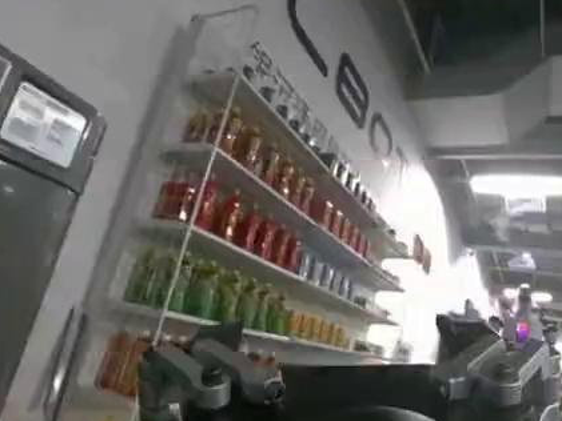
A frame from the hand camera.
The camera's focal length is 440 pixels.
I want to know how far the spot at <98, 88> is from the camera.
A) 1.20 m
B) 2.43 m
C) 1.71 m
Answer: C
The spot at <377, 357>: how much farther than the spot at <10, 280>?
A) 3.30 m
B) 29.94 m
C) 6.89 m
D) 14.36 m
Answer: A
What's the z-distance of the spot at <314, 27> from the camera?
A) 9.23 m
B) 1.79 m
C) 3.09 m
D) 5.34 m
Answer: C
Check whether the distance from the camera to the spot at <55, 403> exceeds 3 m.
A) Yes
B) No
Answer: B
Give me the range from the camera to the spot at <24, 4>.
A) 2.58 m
B) 4.45 m
C) 1.49 m
Answer: C
distance camera the spot at <154, 329>
A) 1.69 m
B) 0.90 m
Answer: A
